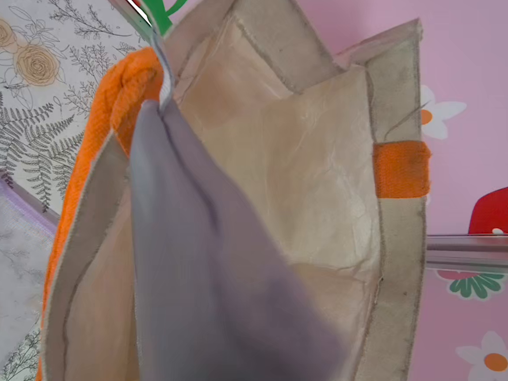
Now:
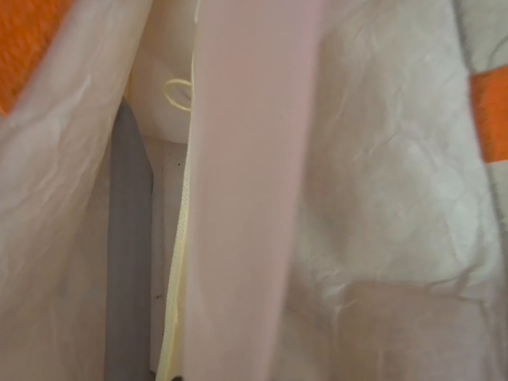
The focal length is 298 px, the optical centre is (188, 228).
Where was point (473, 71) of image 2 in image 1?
[375, 141]
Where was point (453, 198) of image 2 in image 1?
[358, 216]
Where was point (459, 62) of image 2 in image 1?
[368, 134]
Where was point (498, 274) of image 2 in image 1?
[376, 266]
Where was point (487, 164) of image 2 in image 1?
[378, 198]
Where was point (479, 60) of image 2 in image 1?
[378, 136]
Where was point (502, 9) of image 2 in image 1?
[392, 110]
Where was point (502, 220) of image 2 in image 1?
[382, 233]
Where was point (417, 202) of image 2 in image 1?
[338, 214]
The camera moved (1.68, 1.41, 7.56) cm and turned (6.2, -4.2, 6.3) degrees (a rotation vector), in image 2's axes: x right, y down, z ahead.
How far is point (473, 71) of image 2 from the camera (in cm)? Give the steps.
In image 1: (375, 141)
Lens distortion: small, but non-square pixels can throw off triangulation
Depth ≈ 12.9 cm
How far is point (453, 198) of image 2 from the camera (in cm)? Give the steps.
In image 1: (358, 216)
Lens distortion: small
Without the rotation = (358, 216) rotated by (-6.2, 4.2, -6.3) degrees = (387, 228)
Parallax in x = 387 - 453 = -66 px
Pixels from centre = 387 - 188 = 199 px
Depth = (focal length · move right - pixels from centre · move ahead) / parallax = (298 · 1.68 - 199 · 7.56) / (-66) = (500.64 - 1504.44) / (-66) = -1003.8 / (-66) = 15.2 cm
